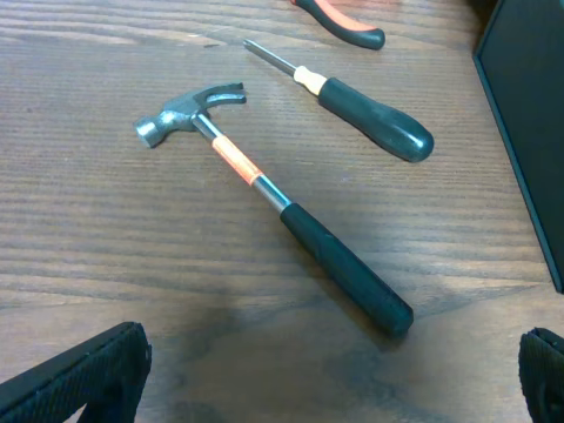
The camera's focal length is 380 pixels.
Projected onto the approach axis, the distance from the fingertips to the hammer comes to 15 cm.
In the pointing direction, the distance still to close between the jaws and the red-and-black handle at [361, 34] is 22 cm.
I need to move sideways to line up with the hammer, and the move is 9 cm left.
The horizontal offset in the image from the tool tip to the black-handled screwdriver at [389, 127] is 3 cm right.
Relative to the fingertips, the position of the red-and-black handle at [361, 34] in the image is higher.
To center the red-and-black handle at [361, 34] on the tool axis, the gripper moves 2 cm right and 7 cm up.
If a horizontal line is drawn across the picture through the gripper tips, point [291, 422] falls below it.
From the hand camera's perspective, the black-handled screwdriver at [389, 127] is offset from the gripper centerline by 2 cm up.
